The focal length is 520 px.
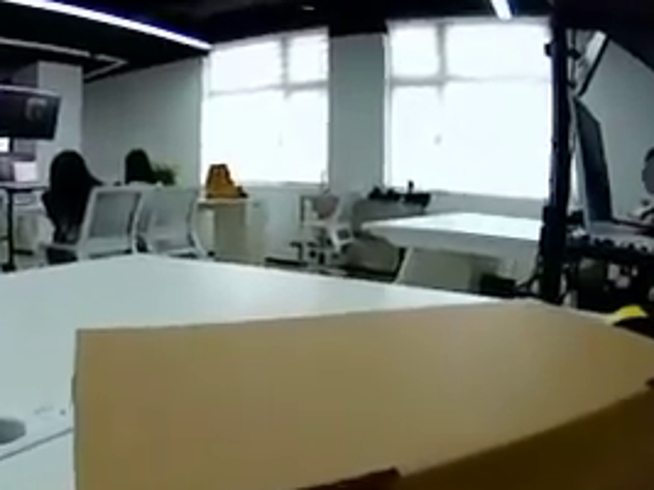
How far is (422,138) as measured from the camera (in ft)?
15.98

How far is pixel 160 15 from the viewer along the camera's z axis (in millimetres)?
4660

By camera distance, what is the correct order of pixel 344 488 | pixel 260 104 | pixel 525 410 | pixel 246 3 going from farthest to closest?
pixel 260 104 > pixel 246 3 > pixel 525 410 > pixel 344 488

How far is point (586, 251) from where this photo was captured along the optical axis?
0.81 m

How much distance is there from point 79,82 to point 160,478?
664.7 centimetres

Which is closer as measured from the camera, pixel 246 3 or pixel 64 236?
pixel 64 236

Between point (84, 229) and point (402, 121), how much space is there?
3.31 m

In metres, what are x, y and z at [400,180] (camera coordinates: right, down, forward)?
(0.726, -0.631, 4.985)

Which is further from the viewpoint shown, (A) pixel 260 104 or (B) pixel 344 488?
(A) pixel 260 104

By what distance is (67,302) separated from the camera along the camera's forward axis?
0.63 m

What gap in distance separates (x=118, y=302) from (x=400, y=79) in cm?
470.8

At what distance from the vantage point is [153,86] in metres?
5.72

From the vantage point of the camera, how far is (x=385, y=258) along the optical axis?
459.3 centimetres

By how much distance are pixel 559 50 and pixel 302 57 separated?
15.411 feet

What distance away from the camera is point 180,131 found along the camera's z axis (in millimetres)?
5623

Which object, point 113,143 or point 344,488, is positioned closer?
point 344,488

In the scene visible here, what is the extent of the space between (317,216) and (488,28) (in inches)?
99.24

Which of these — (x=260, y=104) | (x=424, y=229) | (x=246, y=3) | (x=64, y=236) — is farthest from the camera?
(x=260, y=104)

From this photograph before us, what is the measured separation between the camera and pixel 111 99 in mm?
5966

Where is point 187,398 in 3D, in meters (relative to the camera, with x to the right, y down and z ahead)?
(-0.044, 0.049, 0.156)

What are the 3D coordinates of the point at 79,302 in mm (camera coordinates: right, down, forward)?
(-331, 75, 635)

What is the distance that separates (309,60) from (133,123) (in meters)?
2.30

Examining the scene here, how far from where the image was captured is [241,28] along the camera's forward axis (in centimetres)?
530.5
